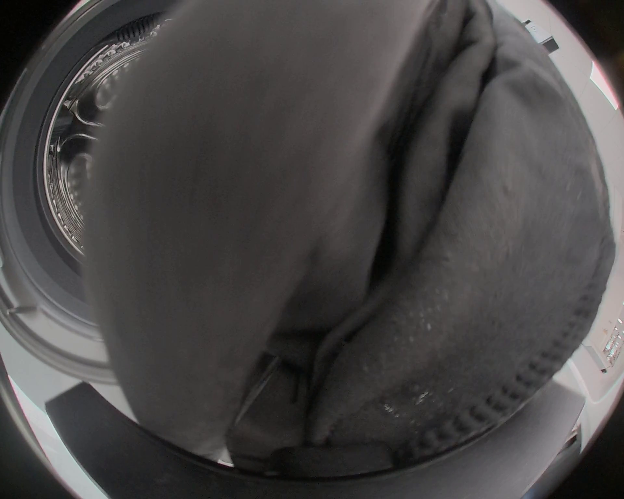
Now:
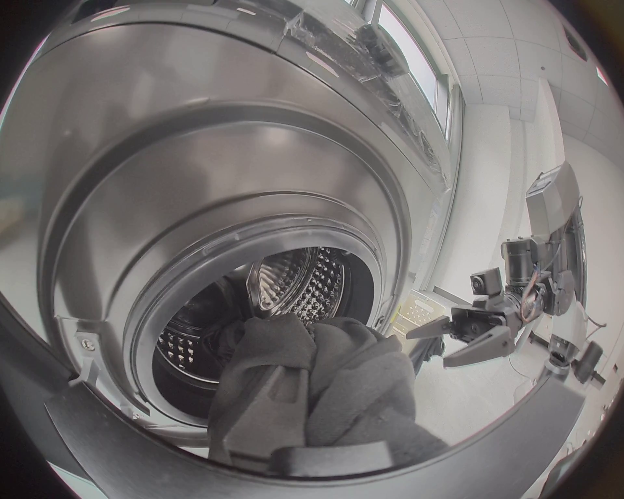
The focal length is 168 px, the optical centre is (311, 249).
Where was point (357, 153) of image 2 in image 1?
out of view
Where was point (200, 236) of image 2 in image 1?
moved
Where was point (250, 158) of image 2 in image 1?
out of view
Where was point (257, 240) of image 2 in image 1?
moved
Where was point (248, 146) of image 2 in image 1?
out of view
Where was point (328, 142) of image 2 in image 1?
out of view
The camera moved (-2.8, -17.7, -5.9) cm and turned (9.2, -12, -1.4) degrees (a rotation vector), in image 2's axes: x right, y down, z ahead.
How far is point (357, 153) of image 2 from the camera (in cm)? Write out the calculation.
Match in image 1: out of view, so can't triangulate
Depth by eye ≈ 12.4 cm
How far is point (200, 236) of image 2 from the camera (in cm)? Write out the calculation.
Match in image 1: it moved, so can't triangulate
Depth by eye ≈ 8.2 cm
